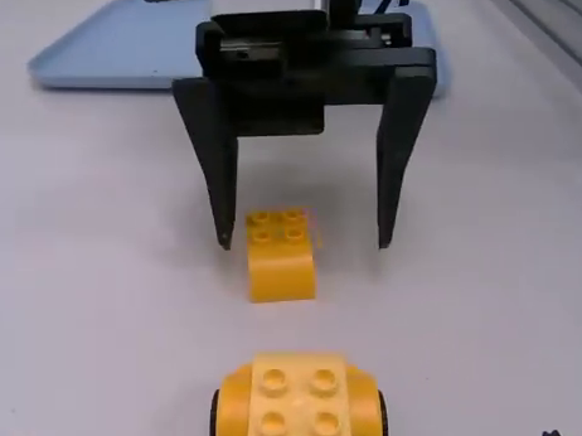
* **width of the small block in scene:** 31 millimeters
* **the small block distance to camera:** 239 millimeters
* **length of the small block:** 48 millimeters
